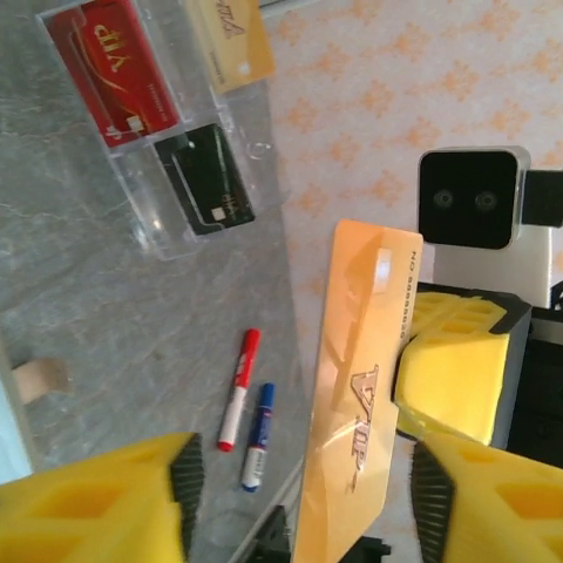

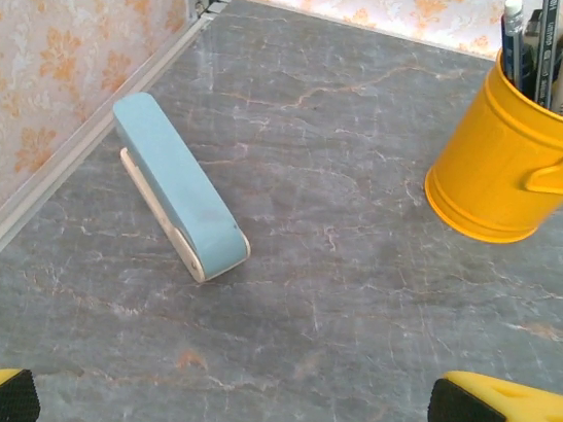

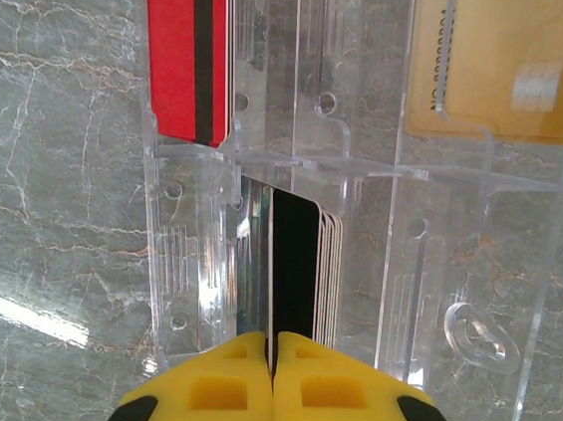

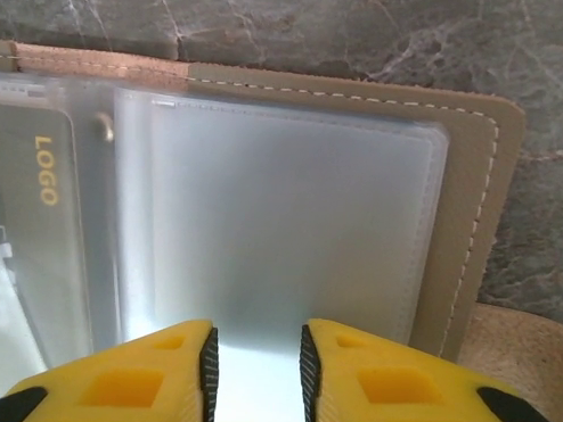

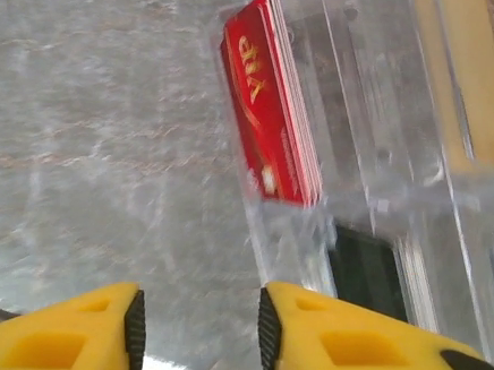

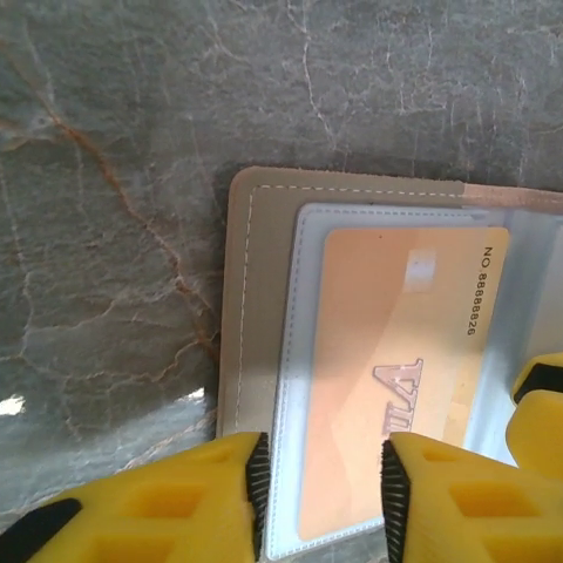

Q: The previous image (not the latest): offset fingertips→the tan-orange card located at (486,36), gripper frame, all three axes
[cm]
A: 9.2 centimetres to the right / 3.9 centimetres up / 7.3 centimetres forward
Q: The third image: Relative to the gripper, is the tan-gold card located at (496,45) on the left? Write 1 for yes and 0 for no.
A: 0
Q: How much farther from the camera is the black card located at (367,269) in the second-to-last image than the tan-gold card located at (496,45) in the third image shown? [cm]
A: 8.2 centimetres
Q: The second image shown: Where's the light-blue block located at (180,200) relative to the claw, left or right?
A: left
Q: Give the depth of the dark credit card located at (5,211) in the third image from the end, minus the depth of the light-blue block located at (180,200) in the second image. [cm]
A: -16.8 centimetres
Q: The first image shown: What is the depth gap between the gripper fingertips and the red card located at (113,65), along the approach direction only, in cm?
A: approximately 28.5 centimetres
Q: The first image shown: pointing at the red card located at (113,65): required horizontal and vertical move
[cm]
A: 13.7 centimetres to the left / 7.0 centimetres up
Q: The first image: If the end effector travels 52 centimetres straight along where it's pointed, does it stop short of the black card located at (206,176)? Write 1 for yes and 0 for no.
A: 0
